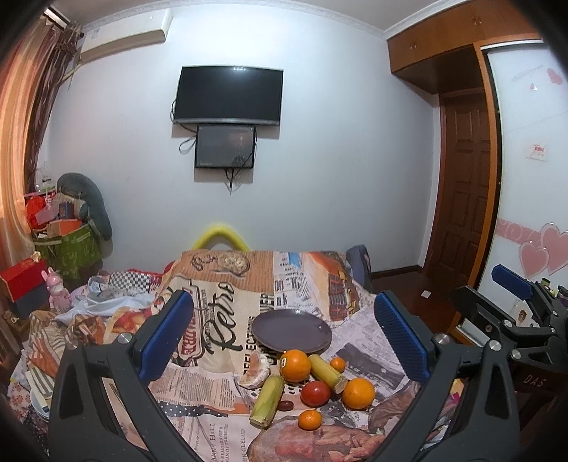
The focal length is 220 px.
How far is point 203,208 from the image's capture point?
4.722ft

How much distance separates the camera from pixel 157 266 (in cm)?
144.0

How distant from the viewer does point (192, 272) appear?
67.1cm

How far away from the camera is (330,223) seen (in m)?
1.72

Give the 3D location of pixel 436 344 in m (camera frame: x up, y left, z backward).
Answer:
(-0.046, -0.061, -0.063)

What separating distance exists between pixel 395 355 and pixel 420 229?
2.05 m

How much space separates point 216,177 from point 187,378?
4.271ft

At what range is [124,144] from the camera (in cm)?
115.7

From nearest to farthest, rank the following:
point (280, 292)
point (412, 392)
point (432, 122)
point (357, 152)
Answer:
1. point (412, 392)
2. point (280, 292)
3. point (357, 152)
4. point (432, 122)

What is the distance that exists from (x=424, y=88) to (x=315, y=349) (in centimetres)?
250.8

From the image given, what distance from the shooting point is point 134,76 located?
1026mm

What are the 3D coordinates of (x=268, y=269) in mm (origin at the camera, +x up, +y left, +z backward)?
(-149, 61, -797)

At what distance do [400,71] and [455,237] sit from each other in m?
1.66

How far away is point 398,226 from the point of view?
1.93m

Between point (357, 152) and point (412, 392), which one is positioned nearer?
point (412, 392)

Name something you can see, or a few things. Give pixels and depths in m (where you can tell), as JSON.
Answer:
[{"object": "red tomato", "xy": [315, 393], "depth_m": 0.283}, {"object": "green bag", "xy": [67, 249]}, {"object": "cloth-covered table", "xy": [220, 306], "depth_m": 0.546}, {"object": "wooden door", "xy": [465, 185], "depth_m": 1.502}, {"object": "dark purple plate", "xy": [291, 329], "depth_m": 0.501}]

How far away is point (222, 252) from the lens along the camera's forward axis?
0.83 meters

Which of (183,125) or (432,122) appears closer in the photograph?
(183,125)
